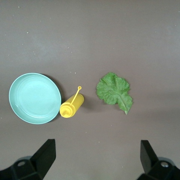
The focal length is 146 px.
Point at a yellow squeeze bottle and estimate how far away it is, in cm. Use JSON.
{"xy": [72, 106], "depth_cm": 41.8}
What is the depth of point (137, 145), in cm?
59.3
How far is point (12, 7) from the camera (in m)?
0.509
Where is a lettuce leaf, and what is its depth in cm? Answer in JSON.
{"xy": [114, 92], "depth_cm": 54.3}
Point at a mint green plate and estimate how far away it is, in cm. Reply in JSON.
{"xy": [34, 98], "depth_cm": 56.2}
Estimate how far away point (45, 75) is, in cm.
55.0
